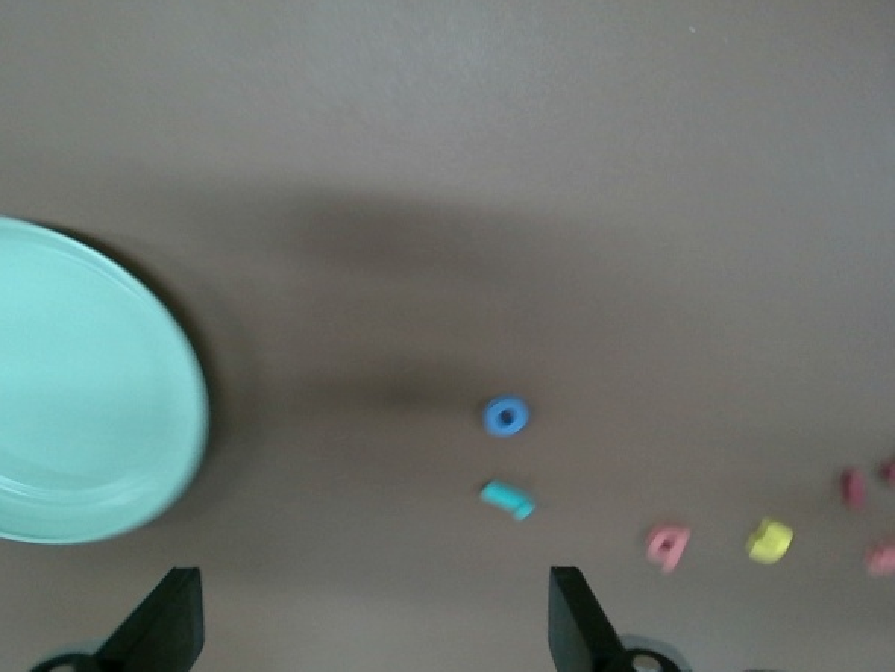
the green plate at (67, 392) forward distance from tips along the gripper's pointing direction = 0.185m
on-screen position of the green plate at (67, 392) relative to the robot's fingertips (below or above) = above
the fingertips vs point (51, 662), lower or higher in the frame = higher
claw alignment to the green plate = 0.196m left, 0.025m up
